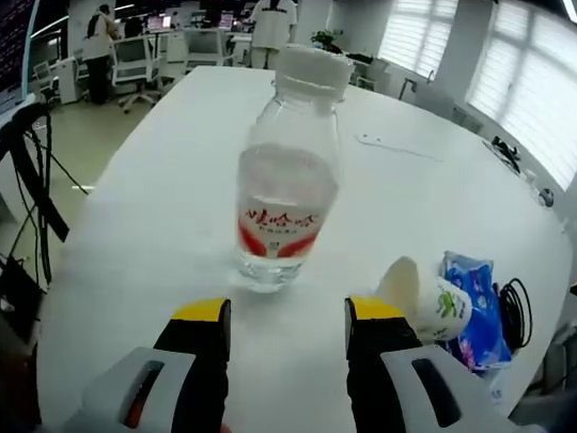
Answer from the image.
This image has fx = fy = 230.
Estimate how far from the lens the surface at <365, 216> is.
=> about 28 centimetres
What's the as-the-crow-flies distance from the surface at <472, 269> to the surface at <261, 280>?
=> about 24 centimetres
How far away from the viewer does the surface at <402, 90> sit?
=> about 256 centimetres
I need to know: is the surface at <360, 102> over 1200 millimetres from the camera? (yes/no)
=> no
